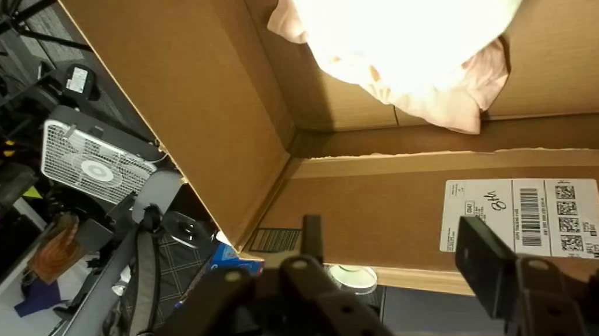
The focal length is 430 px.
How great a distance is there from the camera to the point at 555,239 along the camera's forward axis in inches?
15.96

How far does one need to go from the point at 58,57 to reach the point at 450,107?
1.85 m

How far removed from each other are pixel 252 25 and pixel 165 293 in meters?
1.10

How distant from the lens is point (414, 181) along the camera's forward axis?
1.711ft

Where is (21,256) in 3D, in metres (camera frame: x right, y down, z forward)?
(-1.636, 0.527, 2.551)

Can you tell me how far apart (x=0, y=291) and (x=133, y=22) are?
264.8 centimetres

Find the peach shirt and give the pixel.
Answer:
(461,108)

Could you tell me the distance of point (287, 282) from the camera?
0.381 feet

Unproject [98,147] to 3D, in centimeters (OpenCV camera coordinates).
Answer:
(-92.5, -9.4, 200.1)

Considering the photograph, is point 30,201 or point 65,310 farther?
point 30,201

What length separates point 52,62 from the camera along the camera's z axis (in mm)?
1942

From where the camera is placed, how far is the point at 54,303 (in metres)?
3.01

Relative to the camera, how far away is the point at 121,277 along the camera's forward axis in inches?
57.51

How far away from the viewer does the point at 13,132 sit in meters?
1.97

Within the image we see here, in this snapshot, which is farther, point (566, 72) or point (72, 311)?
point (72, 311)

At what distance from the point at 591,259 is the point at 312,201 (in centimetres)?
31.2

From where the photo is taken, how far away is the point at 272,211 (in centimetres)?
57.5

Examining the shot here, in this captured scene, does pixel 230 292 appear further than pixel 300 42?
No
